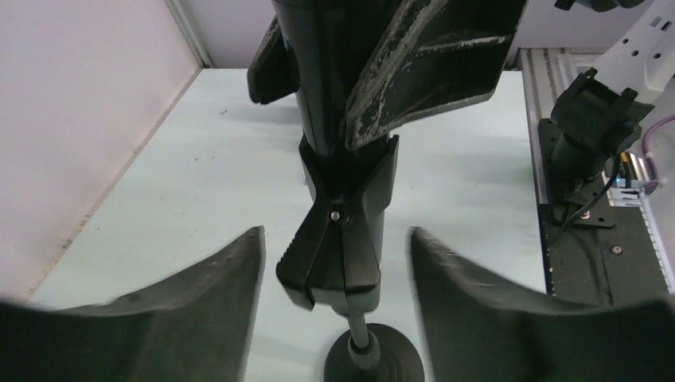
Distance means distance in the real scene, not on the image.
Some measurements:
point-to-point distance the spot at 298,246–the spot at 493,65: 0.105 m
point-to-point distance the spot at 423,305–the spot at 452,212: 0.387 m
point-to-point distance the spot at 397,339–the spot at 223,157: 0.431 m
deeper object, the spot at 452,212 vs the spot at 397,339: the spot at 452,212
farther object (the spot at 276,252 | the spot at 493,65): the spot at 276,252
the spot at 423,305 depth value: 0.123 m
